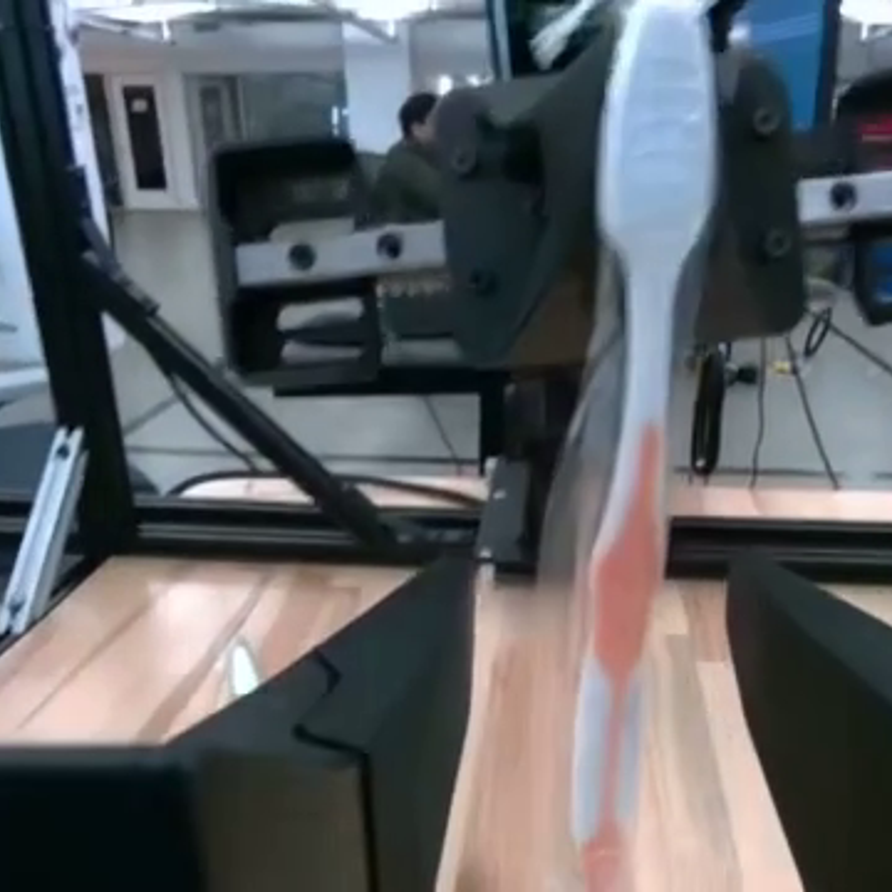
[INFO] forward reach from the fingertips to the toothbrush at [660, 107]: 16 mm
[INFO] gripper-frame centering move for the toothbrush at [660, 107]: right: 7 mm, then up: 60 mm
